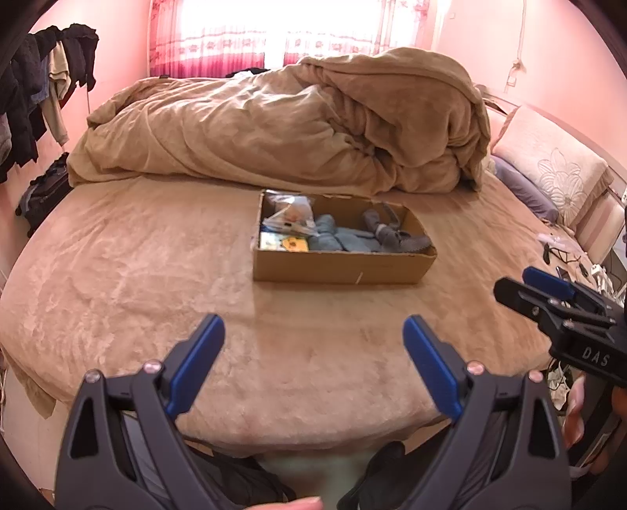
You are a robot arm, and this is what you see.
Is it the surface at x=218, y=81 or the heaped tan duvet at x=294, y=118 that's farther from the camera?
surface at x=218, y=81

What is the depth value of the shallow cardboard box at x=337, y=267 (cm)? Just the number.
30.5

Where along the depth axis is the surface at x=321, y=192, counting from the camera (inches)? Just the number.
20.2

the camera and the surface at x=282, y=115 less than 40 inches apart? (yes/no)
yes

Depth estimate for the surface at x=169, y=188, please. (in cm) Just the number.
46.7

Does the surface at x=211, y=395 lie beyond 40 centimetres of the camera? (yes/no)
no

